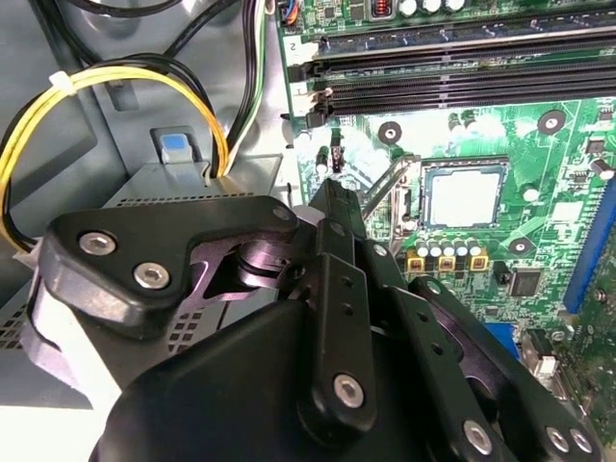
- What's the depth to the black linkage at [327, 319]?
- roughly 7.8 cm
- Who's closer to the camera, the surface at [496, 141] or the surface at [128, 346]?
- the surface at [128, 346]
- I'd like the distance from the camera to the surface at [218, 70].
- roughly 19.3 cm
